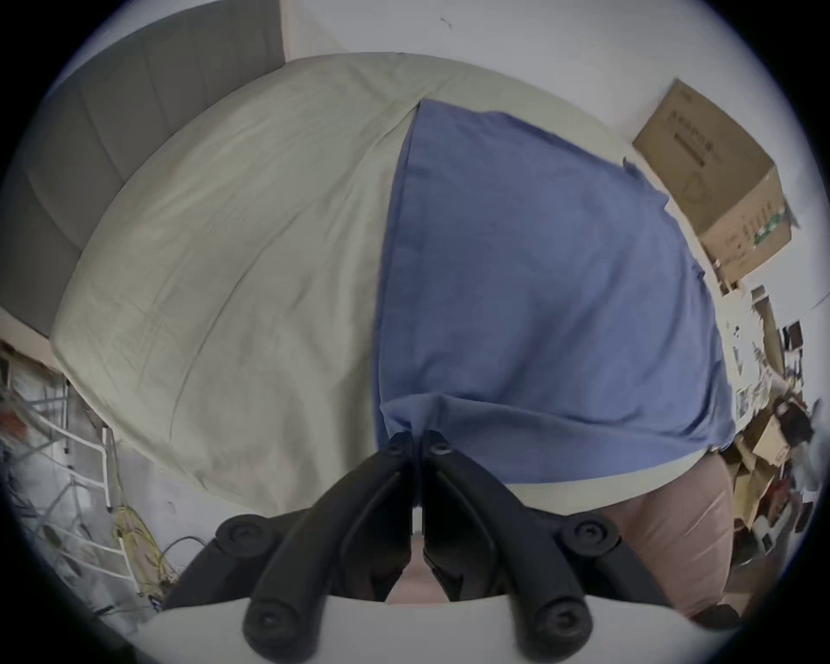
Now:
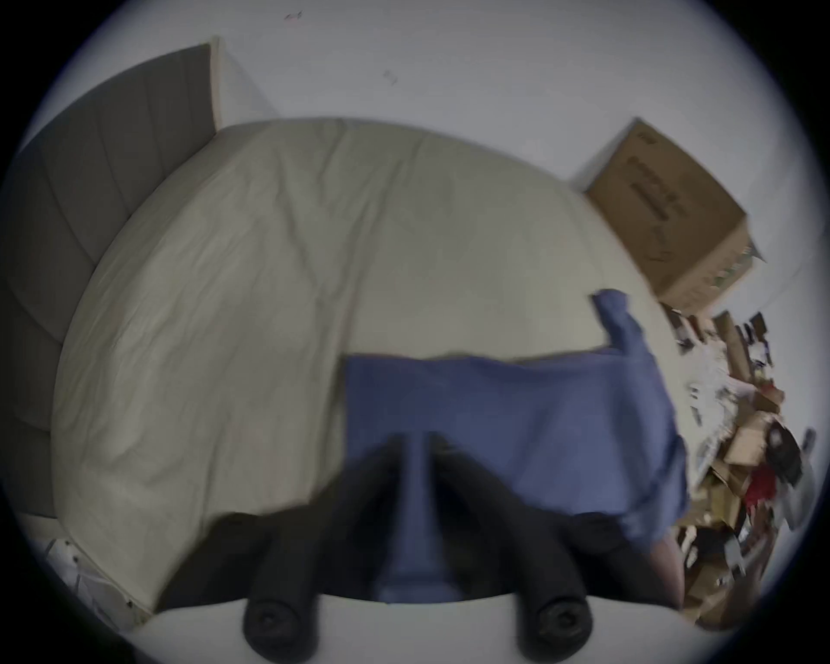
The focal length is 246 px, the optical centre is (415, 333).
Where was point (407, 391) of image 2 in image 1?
[456, 139]
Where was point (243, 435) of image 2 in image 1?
[307, 153]
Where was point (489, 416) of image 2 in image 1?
[528, 172]
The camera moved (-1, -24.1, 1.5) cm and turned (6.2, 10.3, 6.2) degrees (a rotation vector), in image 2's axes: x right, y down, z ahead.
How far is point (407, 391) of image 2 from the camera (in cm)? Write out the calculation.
In image 1: (456, 139)
Lens distortion: too large to triangulate
Depth by eye ≈ 22.1 cm
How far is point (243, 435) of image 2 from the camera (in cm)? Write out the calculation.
In image 1: (307, 153)
Lens distortion: too large to triangulate
Depth by eye ≈ 17.1 cm
